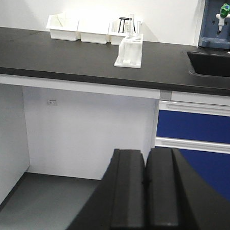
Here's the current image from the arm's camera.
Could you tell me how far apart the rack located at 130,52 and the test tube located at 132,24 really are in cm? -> Best guess: 47.2 centimetres.
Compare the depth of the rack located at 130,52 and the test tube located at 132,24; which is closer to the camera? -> Should be the rack.
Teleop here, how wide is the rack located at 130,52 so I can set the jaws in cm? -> Probably around 8.7 centimetres.
